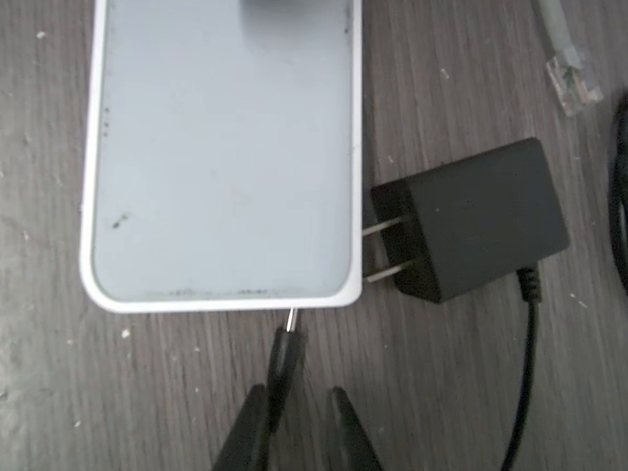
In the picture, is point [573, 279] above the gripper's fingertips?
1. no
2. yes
2
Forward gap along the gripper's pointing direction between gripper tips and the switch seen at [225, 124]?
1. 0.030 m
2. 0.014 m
1
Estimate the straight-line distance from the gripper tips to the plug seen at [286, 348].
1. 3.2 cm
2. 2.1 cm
2
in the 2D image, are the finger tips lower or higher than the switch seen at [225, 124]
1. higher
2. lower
2
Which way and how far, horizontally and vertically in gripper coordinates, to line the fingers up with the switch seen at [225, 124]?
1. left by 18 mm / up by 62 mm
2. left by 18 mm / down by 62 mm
1
